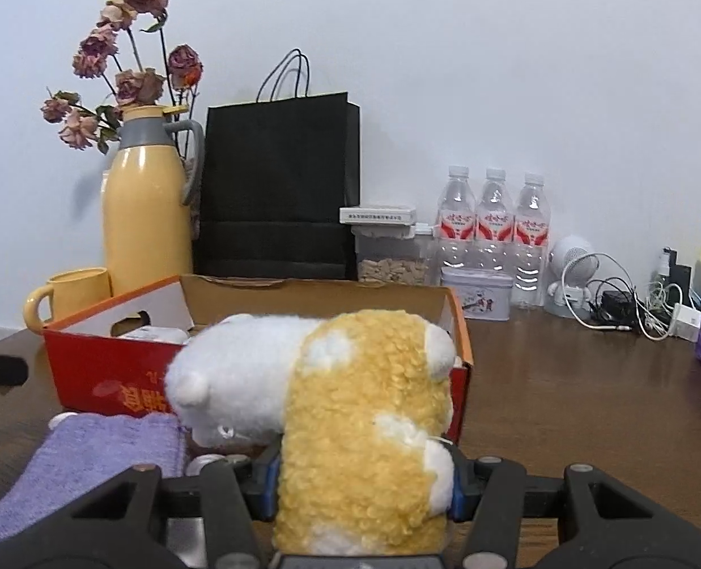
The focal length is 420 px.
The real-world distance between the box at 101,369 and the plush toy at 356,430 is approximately 24.7 centimetres.
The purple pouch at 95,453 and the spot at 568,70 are 80.9 centimetres apart.
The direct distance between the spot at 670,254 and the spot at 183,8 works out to 106.5 centimetres.
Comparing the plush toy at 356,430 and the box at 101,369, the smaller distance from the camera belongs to the plush toy.
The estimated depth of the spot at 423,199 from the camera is 69.9 centimetres.
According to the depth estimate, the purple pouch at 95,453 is 16.2 centimetres from the camera.
